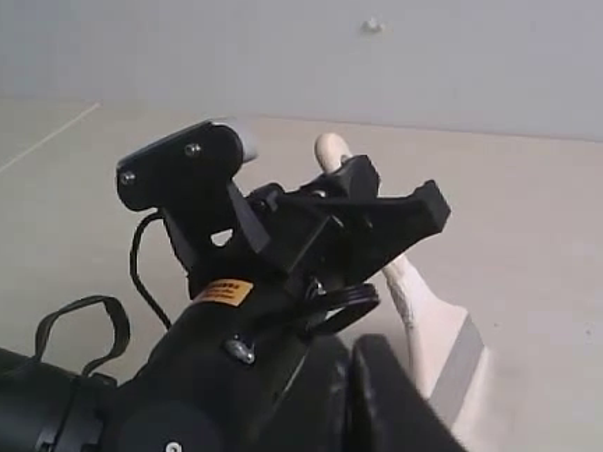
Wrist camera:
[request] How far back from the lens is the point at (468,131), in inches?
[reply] 28.9
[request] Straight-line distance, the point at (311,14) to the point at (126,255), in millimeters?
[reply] 320
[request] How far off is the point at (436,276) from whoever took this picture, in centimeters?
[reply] 57.4
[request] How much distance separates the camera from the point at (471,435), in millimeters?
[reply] 451
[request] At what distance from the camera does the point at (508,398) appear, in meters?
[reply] 0.466
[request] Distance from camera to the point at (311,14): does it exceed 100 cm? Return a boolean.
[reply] false
